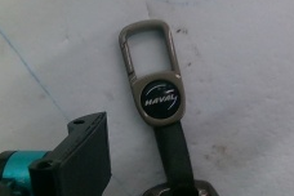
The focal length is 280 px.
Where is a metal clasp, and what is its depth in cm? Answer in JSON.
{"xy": [146, 52], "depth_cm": 11.8}
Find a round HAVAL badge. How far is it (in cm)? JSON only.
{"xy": [160, 100], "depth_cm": 11.1}
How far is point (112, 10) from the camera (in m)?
0.116
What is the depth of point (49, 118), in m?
0.115
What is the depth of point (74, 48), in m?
0.115
